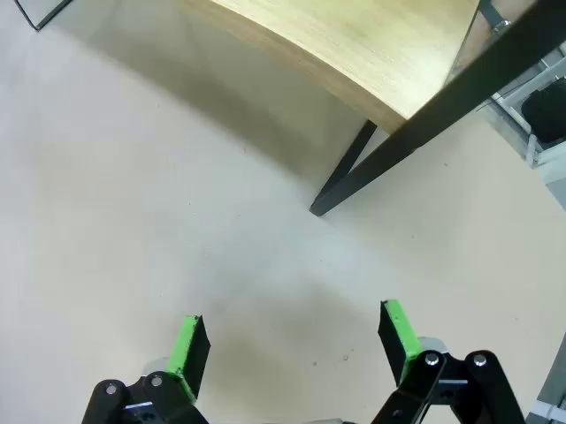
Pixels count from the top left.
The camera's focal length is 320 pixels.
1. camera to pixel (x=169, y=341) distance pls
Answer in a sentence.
The camera is 23.0 cm from pixel (x=169, y=341).
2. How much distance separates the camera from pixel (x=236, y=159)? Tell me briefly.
Estimated at 25.9 cm.
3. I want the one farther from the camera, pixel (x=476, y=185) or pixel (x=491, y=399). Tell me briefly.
Probably pixel (x=476, y=185).
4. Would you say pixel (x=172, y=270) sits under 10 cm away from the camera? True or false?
false
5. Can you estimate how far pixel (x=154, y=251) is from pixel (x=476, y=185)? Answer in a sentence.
I'd say 31.3 cm.
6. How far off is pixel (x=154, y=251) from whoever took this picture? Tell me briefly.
Maybe 23.9 cm.
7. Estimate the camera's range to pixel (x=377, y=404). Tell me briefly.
Around 24.2 cm.
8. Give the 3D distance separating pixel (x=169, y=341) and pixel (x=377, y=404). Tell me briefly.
Around 18.7 cm.
